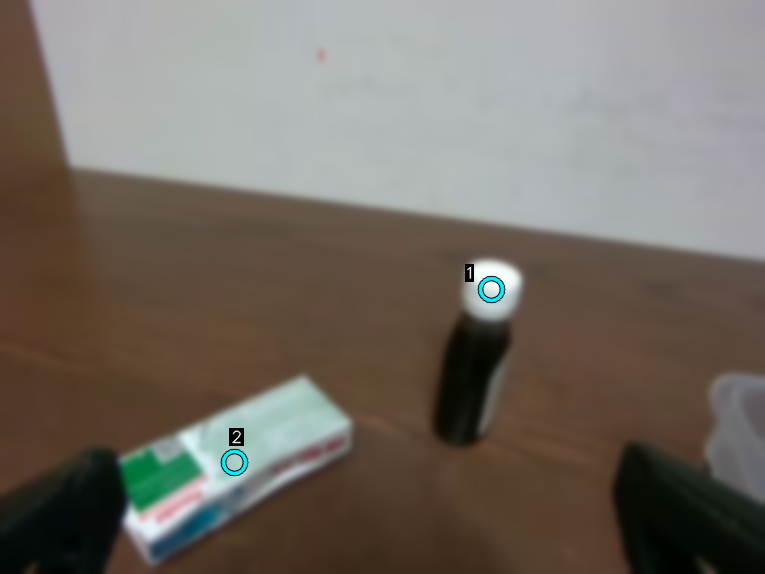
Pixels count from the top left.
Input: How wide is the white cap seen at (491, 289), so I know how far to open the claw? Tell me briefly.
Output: Just about 0.029 m.
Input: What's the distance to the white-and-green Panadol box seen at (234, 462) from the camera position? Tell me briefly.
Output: 0.262 m.
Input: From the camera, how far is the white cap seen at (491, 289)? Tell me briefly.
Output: The depth is 0.266 m.
